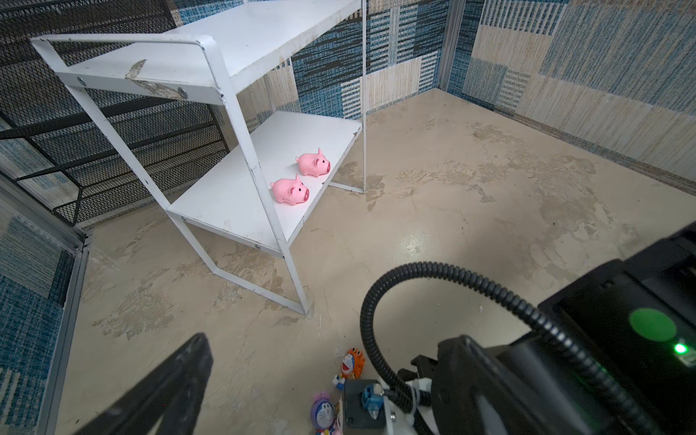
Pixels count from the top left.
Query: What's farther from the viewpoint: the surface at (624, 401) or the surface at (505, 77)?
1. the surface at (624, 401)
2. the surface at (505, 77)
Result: 2. the surface at (505, 77)
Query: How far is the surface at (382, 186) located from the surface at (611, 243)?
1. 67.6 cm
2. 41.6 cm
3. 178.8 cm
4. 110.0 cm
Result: 2. 41.6 cm
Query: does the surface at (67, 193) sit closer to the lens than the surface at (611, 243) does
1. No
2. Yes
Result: 1. No
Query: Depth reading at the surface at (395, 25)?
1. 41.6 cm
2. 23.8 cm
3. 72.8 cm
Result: 3. 72.8 cm
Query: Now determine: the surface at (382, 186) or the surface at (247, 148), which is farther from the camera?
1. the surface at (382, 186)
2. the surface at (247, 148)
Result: 1. the surface at (382, 186)
